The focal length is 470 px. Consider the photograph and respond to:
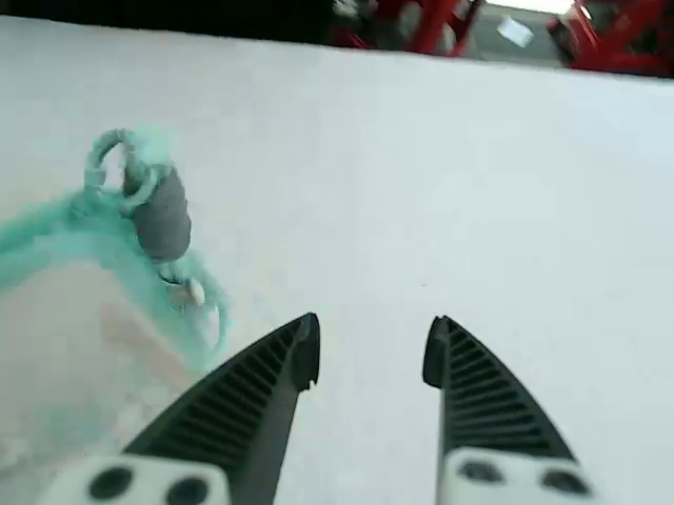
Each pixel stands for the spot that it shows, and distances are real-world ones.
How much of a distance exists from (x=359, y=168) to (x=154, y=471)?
1.198 ft

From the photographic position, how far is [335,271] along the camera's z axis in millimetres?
379

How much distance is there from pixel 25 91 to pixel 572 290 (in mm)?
494

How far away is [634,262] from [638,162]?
118mm

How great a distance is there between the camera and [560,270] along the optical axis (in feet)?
1.41

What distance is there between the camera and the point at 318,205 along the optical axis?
0.40m

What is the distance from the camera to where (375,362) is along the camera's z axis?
36.1 cm

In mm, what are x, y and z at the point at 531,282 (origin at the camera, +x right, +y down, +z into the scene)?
(160, 26, 418)

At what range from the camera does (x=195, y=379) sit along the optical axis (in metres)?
0.33

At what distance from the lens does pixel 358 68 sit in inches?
18.26

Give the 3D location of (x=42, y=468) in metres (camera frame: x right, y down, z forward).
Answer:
(-0.188, 0.132, 0.289)

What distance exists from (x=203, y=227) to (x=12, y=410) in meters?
0.17

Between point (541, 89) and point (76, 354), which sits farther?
point (541, 89)

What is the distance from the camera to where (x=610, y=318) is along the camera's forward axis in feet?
1.39

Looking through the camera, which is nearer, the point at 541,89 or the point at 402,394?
the point at 402,394

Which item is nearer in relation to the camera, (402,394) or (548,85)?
(402,394)

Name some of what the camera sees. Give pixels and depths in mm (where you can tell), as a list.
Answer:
- ring [111,159]
- grey tag [161,222]
- pouch [63,315]: 327 mm

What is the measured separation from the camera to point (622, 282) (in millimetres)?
440
